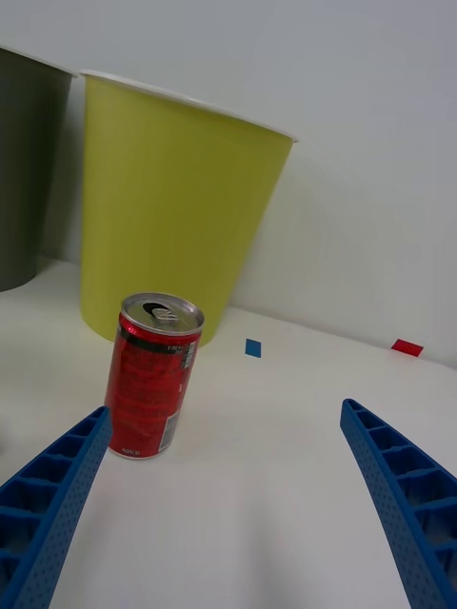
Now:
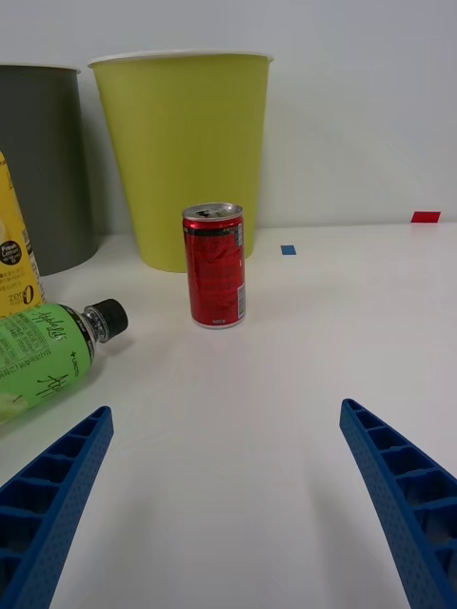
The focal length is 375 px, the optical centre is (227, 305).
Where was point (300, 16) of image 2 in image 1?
[341, 106]
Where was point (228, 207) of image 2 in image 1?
[190, 309]
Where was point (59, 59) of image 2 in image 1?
[62, 53]
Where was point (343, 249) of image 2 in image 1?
[314, 366]
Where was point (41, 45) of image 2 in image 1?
[45, 31]
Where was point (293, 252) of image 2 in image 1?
[258, 353]
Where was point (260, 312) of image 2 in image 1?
[191, 442]
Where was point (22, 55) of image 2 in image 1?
[19, 33]
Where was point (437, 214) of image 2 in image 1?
[419, 348]
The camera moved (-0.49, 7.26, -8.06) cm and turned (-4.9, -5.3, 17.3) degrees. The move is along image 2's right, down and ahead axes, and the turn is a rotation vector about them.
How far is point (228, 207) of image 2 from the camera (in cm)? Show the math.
In image 1: (190, 309)
Lens distortion: small
Corrected for the turn = (190, 309) rotated by (4.9, 5.3, -17.3) degrees = (222, 283)
Shift in y = 283 - 207 = 76 px
Pixels from centre = 283 - 305 = -22 px
Depth = (focal length × move down - pixels from centre × move ahead) / shift = (375 × 7.26 - (-22) × (-8.06)) / 76 = (2722.5 - 177.32) / 76 = 2545.18 / 76 = 33.5 cm
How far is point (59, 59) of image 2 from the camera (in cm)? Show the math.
In image 1: (62, 53)
Lens distortion: small
Corrected for the turn = (62, 53) rotated by (4.9, 5.3, -17.3) degrees = (22, 75)
Shift in x = 22 - 59 = -37 px
Pixels from centre = 22 - 227 = -205 px
Depth = (focal length × move right - pixels from centre × move ahead) / shift = (375 × (-0.49) - (-205) × (-8.06)) / (-37) = (-183.75 - 1652.3) / (-37) = -1836.05 / (-37) = 49.6 cm
